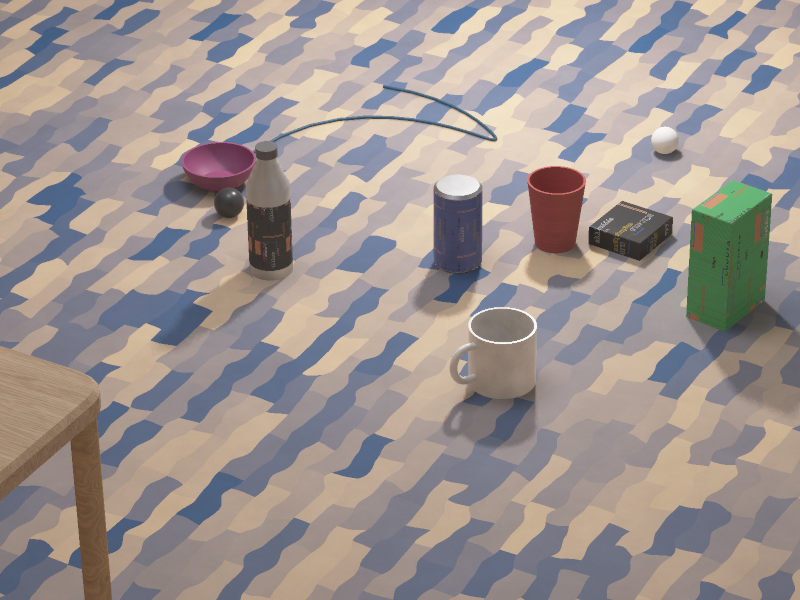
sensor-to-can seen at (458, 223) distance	3.6 m
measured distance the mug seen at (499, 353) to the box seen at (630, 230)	0.4 m
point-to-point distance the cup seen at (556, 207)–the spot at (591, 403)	0.4 m
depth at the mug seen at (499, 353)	3.4 m
